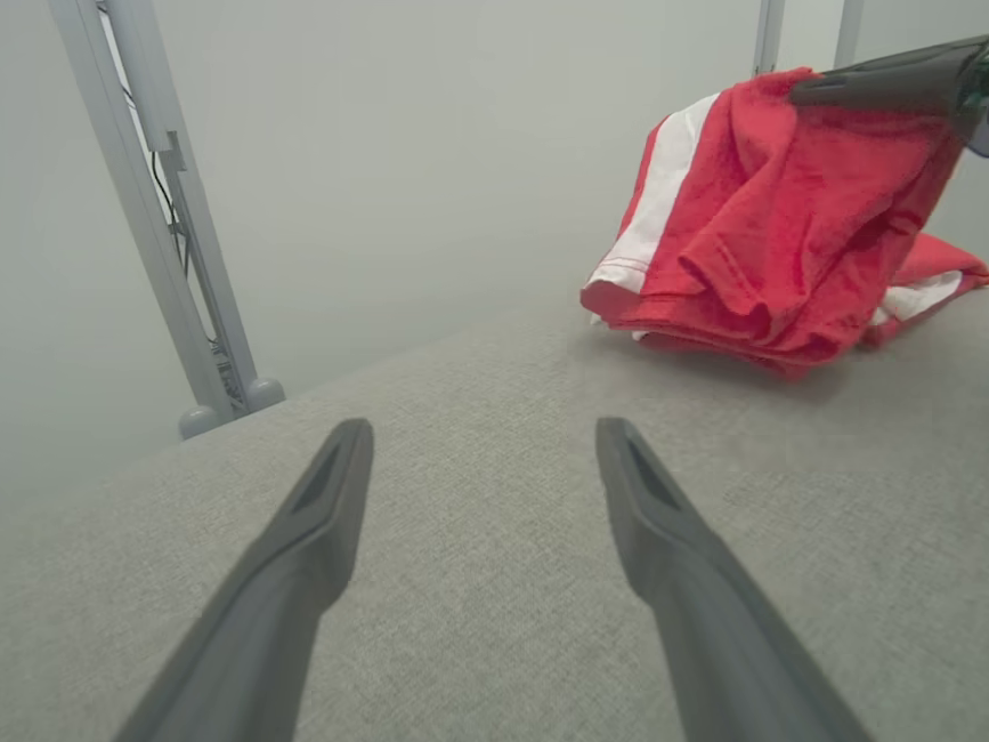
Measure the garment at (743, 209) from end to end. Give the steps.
Real size ≈ 14.2 cm
Endpoints: (641, 165), (896, 275)
Apparent size = √((896 − 641)² + (275 − 165)²) = 278 px
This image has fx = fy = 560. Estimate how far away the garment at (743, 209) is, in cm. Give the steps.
Distance from the camera = focal length × real size / apparent size = 560 × 14.2 / 278 = 28.6 cm
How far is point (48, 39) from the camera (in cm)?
41.0
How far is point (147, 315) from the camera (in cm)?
52.5
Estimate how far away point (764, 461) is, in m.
0.23
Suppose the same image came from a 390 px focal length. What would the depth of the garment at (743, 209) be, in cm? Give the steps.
Distance from the camera = focal length × real size / apparent size = 390 × 14.2 / 278 = 19.9 cm
